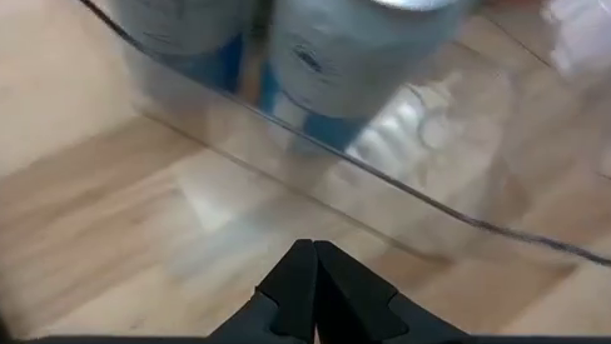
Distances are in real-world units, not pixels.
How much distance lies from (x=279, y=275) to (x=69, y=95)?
0.666ft

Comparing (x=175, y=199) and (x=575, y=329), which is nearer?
(x=175, y=199)

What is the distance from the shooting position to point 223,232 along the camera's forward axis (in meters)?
0.220

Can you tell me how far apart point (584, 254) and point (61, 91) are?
0.331 metres

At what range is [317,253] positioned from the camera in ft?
0.306

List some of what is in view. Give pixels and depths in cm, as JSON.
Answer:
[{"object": "silver cans", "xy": [359, 23], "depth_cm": 12.6}]

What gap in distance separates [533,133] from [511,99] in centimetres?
2.7

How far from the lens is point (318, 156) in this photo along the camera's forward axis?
24.3 centimetres

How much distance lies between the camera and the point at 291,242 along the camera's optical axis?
22.6 centimetres

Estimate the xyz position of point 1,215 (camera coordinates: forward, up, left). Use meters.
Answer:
(0.197, -0.023, 0.159)

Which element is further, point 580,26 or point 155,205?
point 580,26

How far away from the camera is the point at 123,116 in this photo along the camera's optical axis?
225 millimetres

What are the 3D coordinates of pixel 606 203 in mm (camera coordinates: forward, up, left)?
(278, -21, -196)

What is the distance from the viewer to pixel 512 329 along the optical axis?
24.0 centimetres

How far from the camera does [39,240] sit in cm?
19.8

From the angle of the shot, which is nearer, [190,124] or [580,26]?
[190,124]

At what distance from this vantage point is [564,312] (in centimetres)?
25.0

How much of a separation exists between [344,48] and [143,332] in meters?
0.167
